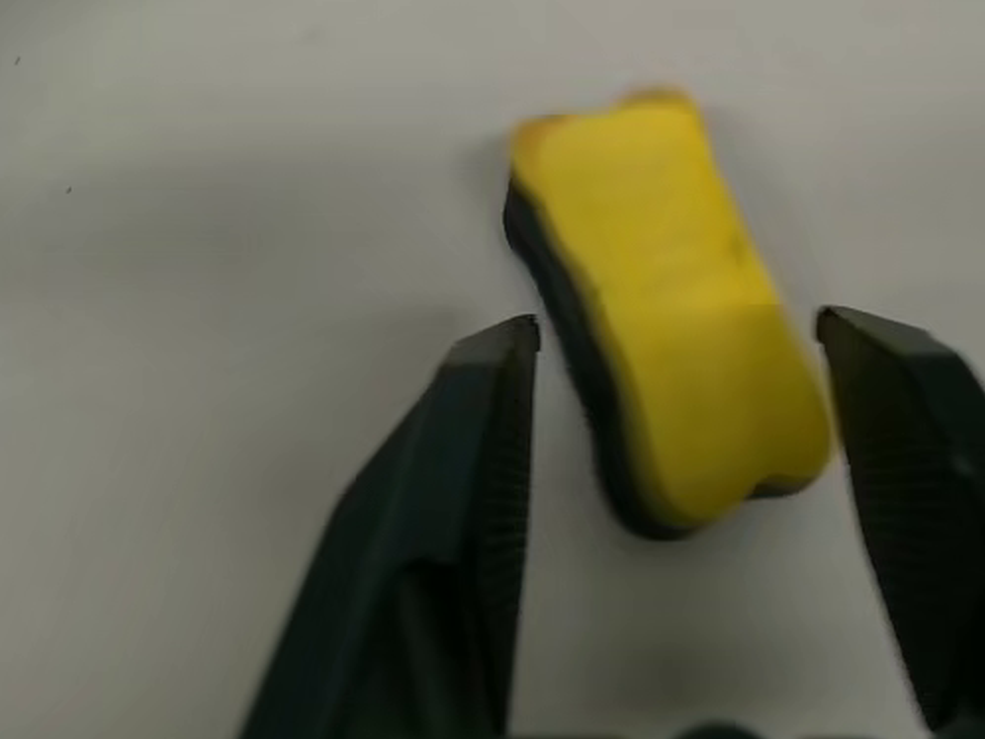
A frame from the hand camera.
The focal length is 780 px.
the yellow eraser depth estimate - 113 mm
the yellow eraser estimated length - 63 mm
the yellow eraser est. width - 34 mm
